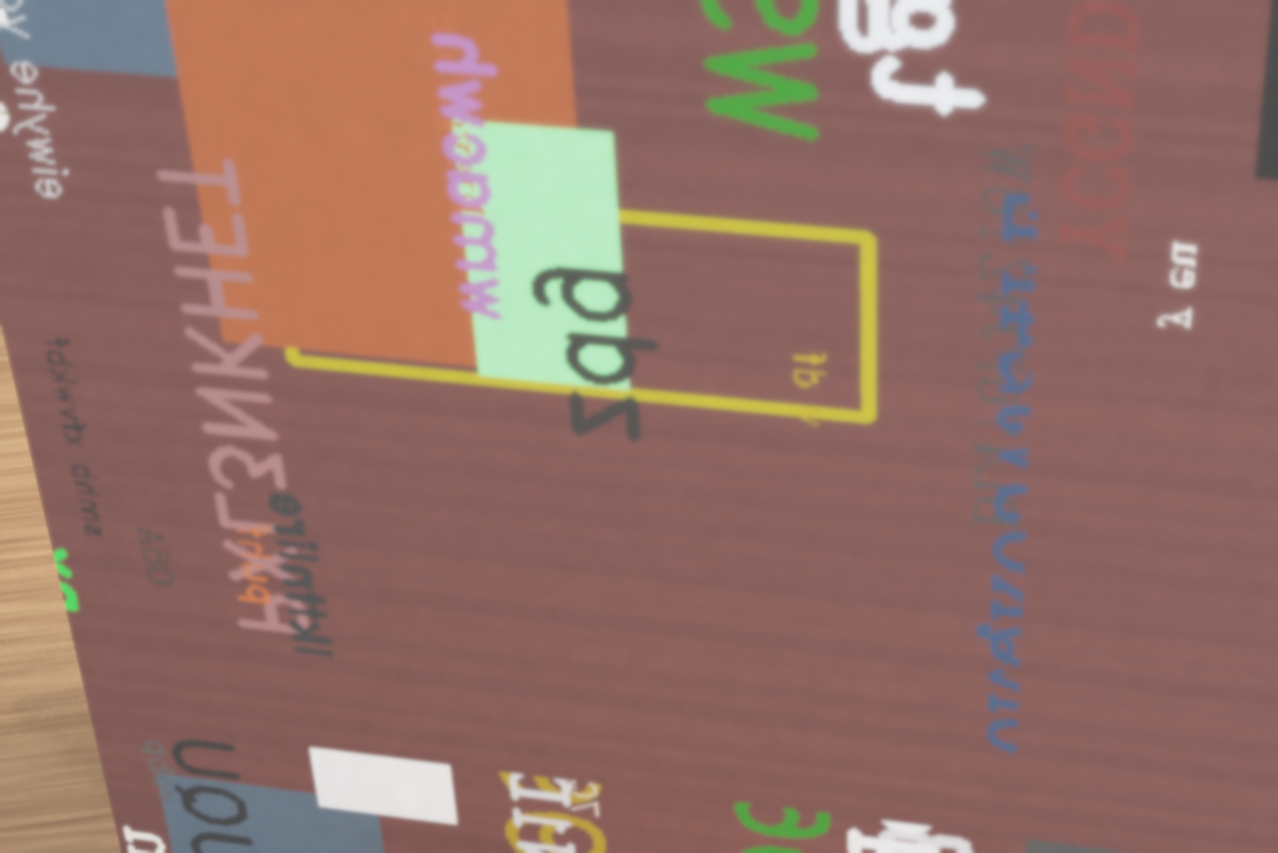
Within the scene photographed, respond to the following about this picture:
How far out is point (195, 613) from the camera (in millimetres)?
257

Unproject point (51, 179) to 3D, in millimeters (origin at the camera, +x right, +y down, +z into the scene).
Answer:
(-46, -19, 230)

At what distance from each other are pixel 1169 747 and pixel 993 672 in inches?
0.62

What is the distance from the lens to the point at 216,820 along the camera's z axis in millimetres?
273

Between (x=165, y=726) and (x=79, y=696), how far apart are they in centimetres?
12.2

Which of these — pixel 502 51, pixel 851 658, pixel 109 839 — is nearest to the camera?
pixel 502 51

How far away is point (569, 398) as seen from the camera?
23.2cm

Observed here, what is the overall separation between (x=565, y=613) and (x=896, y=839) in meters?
0.036

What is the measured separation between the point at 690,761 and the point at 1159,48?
83 mm

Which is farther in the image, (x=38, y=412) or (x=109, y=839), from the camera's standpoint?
(x=109, y=839)

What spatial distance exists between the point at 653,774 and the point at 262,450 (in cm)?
4.5

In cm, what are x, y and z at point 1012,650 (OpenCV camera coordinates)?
(3.0, 1.8, 23.8)

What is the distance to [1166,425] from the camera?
22.0 cm

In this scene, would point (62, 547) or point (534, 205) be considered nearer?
point (534, 205)

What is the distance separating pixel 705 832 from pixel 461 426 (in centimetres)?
4.7

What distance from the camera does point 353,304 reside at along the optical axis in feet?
0.758

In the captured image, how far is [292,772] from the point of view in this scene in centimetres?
26.7

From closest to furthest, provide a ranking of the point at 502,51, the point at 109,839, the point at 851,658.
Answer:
the point at 502,51 < the point at 851,658 < the point at 109,839

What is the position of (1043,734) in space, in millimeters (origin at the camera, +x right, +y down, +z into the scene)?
(34, 26, 243)

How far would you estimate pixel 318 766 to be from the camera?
0.870 ft

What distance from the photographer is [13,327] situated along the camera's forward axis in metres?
0.241

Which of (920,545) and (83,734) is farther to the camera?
(83,734)

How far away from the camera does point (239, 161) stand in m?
0.225
